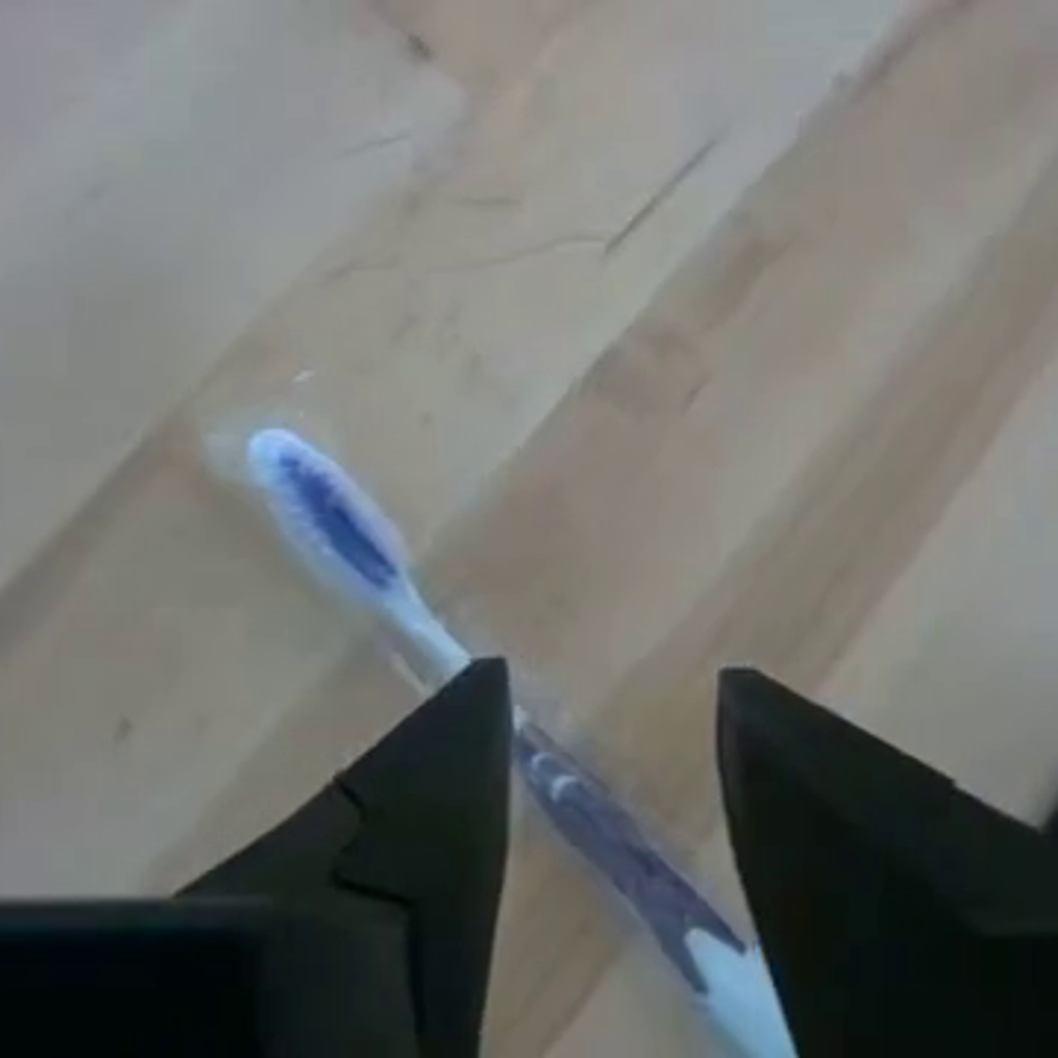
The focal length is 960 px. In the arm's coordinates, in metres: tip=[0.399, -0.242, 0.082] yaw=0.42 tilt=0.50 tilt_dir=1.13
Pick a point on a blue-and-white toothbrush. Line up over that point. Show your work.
Blue-and-white toothbrush: at (339, 533)
Where the gripper would land: (453, 636)
Gap right in the picture: about -0.020 m
Gap up in the picture: about 0.017 m
Picture right, in the arm's axes = (cos(yaw), sin(yaw)) = (cos(0.42), sin(0.42)) = (0.913, 0.408)
Picture up, in the arm's axes = (-sin(yaw), cos(yaw)) = (-0.408, 0.913)
Move = gap right * picture right + gap up * picture up = -0.020 * (0.913, 0.408) + 0.017 * (-0.408, 0.913) = (-0.025, 0.007) m
Goal = tip + move = (0.399, -0.242) + (-0.025, 0.007) = (0.374, -0.235) m
Distance to move = sqrt((-0.025)^2 + 0.007^2) = 0.026 m
Lined up before moving (within 0.02 m)? 0.026 >= 0.02, so no
